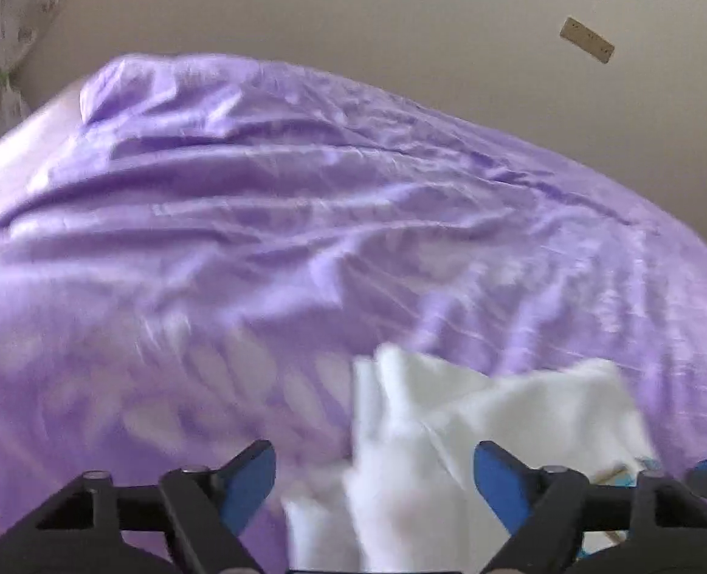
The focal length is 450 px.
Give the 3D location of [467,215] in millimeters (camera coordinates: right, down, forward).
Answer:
(137, -89, 534)

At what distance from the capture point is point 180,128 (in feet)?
1.426

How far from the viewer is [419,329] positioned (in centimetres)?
32.7

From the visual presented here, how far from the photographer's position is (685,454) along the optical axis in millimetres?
320

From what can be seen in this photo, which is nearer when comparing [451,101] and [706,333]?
[706,333]

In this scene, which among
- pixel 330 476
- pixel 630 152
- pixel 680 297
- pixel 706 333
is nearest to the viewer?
pixel 330 476

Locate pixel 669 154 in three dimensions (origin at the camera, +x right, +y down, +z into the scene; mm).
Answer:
(1448, -671, 1678)

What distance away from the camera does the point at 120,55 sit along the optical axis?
130.3cm

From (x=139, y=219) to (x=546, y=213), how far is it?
0.609 m

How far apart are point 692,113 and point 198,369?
2.272 metres

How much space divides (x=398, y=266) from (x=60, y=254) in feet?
0.852

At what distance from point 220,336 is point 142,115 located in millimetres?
343

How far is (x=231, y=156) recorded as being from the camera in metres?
0.397

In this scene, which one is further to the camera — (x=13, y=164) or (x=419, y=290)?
(x=13, y=164)

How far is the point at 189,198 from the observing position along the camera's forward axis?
35.3 cm

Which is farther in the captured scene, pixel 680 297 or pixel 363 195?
pixel 680 297

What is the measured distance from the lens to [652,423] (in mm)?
342

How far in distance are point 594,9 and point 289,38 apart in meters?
1.152

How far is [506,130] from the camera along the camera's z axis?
5.341 feet

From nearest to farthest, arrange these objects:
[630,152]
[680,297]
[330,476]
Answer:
[330,476] < [680,297] < [630,152]

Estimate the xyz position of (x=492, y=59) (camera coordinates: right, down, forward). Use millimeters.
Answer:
(494, -855, 1469)

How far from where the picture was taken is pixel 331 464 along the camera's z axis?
226mm

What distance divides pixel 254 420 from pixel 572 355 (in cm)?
30.1
